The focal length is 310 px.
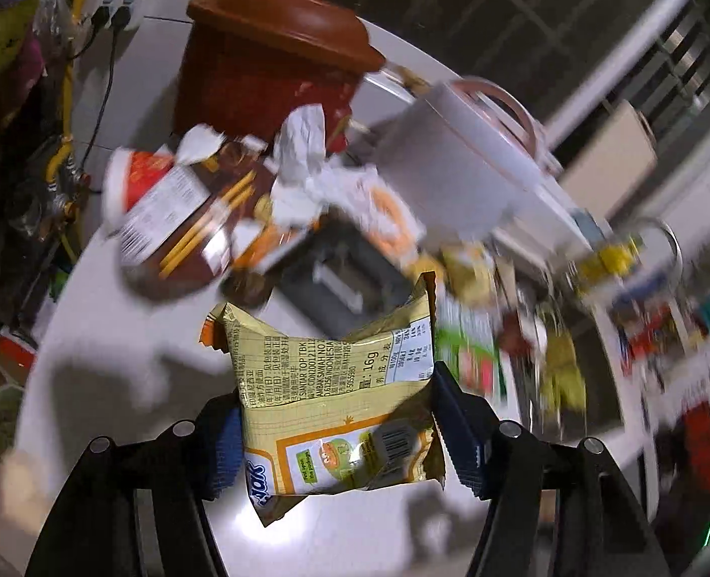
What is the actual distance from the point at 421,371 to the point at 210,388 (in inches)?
6.65

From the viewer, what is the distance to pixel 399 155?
37.1 centimetres

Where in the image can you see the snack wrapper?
(331, 369)

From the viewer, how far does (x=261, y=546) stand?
150 millimetres

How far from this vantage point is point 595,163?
0.626 meters

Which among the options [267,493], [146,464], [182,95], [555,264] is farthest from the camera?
[555,264]

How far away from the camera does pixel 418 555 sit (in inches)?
7.50

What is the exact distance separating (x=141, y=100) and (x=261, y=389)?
0.592m

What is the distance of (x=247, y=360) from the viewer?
87mm

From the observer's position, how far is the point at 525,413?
0.363 m

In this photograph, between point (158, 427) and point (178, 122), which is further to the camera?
point (178, 122)

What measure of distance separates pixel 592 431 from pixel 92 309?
817 mm

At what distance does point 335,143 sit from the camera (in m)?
0.326

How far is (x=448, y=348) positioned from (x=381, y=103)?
39.5cm

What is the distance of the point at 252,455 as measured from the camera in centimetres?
8.4

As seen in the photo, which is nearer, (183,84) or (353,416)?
(353,416)

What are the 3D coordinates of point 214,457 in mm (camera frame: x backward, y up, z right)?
(-64, -43, -35)

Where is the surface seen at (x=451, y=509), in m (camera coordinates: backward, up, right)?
(-0.232, -0.213, 0.095)
